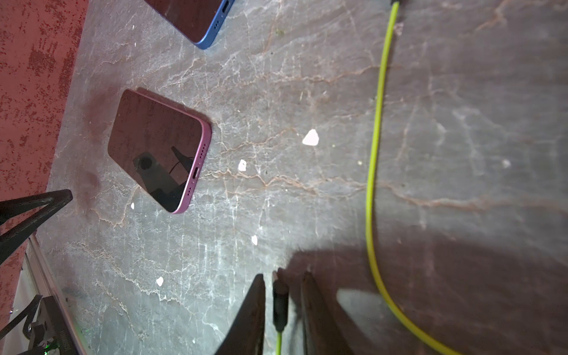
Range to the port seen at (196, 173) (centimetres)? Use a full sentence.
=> The port seen at (196, 173) sits 14.8 cm from the camera.
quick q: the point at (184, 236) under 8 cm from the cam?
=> no
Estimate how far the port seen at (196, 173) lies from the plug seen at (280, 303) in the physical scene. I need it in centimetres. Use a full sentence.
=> The segment joining the plug seen at (280, 303) and the port seen at (196, 173) has a length of 10.1 cm.
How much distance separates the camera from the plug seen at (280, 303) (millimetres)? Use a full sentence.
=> From the viewpoint of this photo, the plug seen at (280, 303) is 92 mm away.
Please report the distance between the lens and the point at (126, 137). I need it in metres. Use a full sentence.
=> From the lens, the point at (126, 137) is about 0.200 m away.
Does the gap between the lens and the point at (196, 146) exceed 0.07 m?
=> yes
